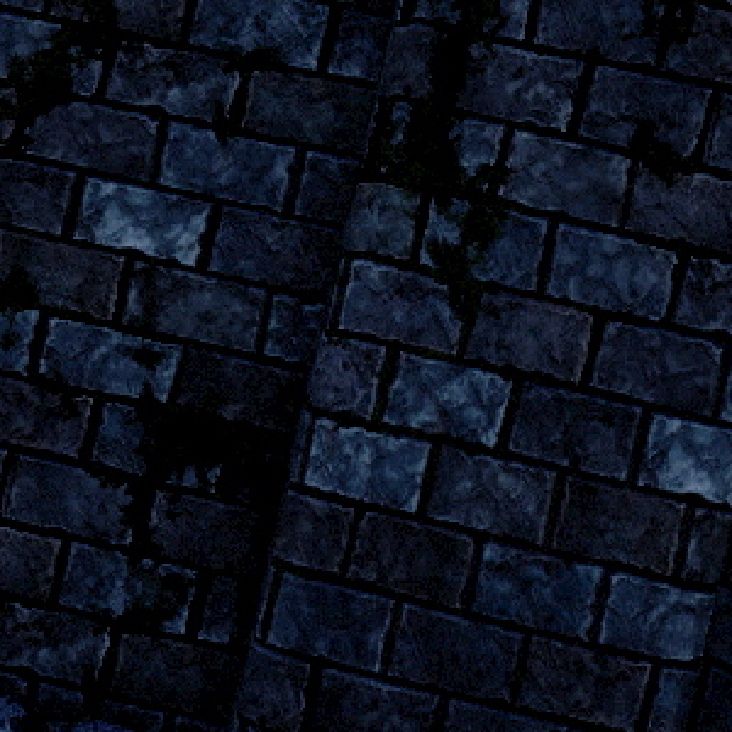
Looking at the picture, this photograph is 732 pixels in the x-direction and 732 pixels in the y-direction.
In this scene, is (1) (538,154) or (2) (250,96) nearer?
(1) (538,154)

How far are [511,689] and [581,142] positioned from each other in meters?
1.25

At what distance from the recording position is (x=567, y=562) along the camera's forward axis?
6.09 ft

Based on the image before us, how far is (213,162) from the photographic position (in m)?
2.07

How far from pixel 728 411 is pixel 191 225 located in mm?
1358

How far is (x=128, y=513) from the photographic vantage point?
6.57ft

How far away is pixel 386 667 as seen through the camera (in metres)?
1.79

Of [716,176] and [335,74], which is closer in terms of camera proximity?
[716,176]

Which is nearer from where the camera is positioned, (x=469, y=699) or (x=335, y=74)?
(x=469, y=699)

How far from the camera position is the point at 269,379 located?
6.78ft

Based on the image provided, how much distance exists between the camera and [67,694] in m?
1.97

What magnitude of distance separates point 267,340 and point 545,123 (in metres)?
0.84

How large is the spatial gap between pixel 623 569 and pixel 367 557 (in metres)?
0.57

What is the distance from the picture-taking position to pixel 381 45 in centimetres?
214

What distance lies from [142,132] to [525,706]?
1704mm

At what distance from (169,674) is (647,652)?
3.81 ft

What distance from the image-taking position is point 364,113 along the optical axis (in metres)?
2.13

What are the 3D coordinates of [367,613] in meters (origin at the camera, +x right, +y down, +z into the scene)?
(-0.01, 0.57, 1.79)

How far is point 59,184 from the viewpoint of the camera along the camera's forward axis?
79.1 inches

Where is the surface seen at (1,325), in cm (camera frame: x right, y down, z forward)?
(-99, -11, 197)

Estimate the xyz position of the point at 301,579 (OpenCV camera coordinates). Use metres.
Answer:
(-0.16, 0.49, 1.77)
